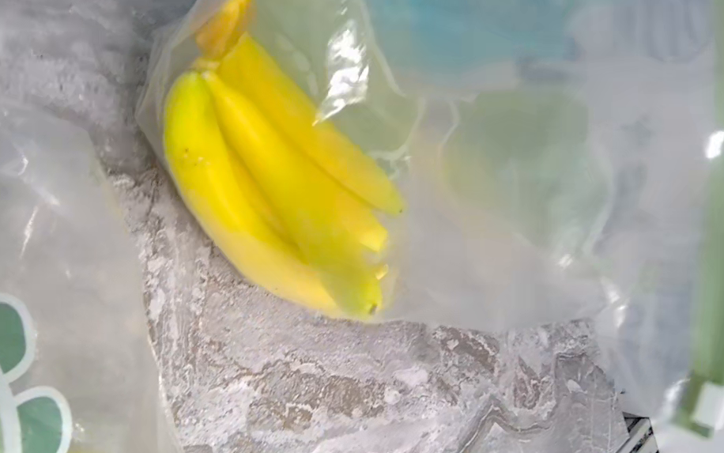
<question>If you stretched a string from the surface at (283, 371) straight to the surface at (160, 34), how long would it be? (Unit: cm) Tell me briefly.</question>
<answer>From the surface at (283, 371) to the surface at (160, 34) it is 22.2 centimetres.</answer>
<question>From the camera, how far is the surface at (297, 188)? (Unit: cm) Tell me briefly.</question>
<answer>The surface at (297, 188) lies at roughly 27.9 centimetres from the camera.</answer>
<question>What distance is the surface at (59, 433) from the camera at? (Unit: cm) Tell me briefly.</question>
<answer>In this image, the depth of the surface at (59, 433) is roughly 16.9 centimetres.</answer>
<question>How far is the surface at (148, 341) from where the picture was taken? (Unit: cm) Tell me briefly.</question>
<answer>The surface at (148, 341) is at a depth of 29.0 centimetres.</answer>
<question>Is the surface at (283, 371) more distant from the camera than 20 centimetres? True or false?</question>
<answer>True</answer>
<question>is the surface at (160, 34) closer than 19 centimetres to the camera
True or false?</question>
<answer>False</answer>
